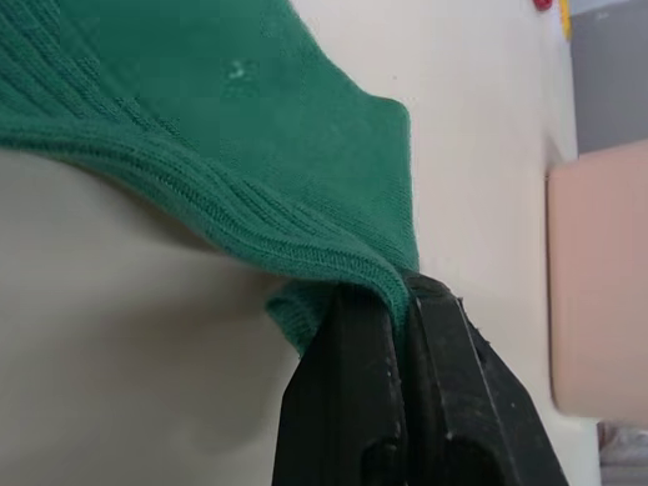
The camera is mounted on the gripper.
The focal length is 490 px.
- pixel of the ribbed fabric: [190, 88]
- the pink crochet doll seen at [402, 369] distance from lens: not in the image
